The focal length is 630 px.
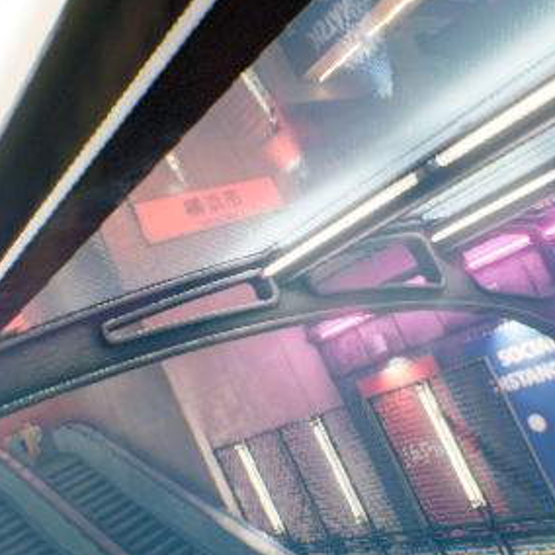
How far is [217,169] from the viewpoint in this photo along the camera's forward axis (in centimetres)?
1683

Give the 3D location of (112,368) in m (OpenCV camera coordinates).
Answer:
(-1.27, 0.71, 5.12)

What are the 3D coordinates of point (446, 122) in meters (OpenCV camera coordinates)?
(10.67, -9.72, 37.78)

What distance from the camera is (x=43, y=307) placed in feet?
57.5

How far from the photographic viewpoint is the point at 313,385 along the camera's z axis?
16061 millimetres

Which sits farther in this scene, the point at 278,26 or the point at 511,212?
the point at 511,212

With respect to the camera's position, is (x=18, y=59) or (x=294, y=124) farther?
(x=294, y=124)

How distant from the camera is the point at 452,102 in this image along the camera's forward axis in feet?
128

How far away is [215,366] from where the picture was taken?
577 inches

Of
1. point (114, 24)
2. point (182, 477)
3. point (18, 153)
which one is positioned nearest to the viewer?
point (114, 24)

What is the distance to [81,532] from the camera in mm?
12990

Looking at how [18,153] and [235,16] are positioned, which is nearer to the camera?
[235,16]

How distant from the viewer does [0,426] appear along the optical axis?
22.7 meters

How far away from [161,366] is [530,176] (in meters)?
9.30

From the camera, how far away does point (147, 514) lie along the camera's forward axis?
49.2ft

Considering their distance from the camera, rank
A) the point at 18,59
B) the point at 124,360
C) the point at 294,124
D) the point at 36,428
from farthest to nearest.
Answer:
1. the point at 294,124
2. the point at 36,428
3. the point at 124,360
4. the point at 18,59

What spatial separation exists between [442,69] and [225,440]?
33396 mm

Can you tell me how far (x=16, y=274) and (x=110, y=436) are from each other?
15420mm

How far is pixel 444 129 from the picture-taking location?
3732 centimetres

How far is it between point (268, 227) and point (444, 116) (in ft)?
81.9

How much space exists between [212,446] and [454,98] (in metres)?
32.6

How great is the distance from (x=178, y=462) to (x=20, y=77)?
1433 cm

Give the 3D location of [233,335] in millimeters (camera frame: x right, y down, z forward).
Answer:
(-372, 524, 5876)
